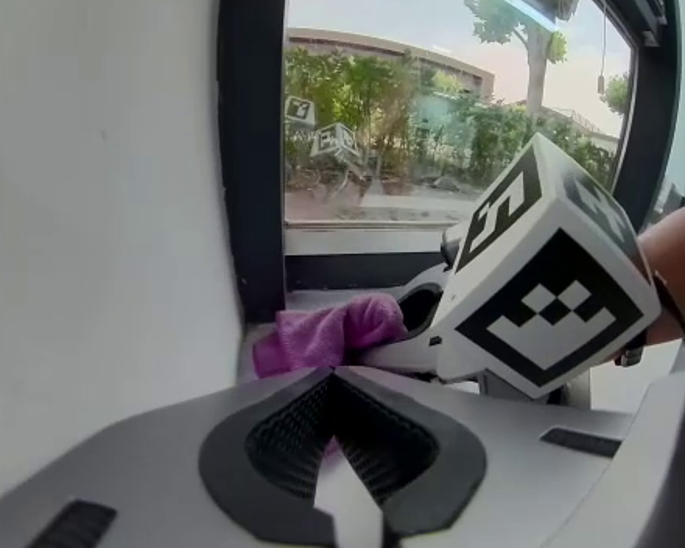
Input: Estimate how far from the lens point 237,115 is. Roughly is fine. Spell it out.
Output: thirteen centimetres
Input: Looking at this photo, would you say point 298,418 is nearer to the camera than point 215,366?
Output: yes
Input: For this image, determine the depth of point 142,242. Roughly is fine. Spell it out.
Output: seven centimetres
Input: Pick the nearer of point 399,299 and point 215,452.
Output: point 215,452
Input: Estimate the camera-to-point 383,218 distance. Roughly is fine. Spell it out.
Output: thirty-five centimetres
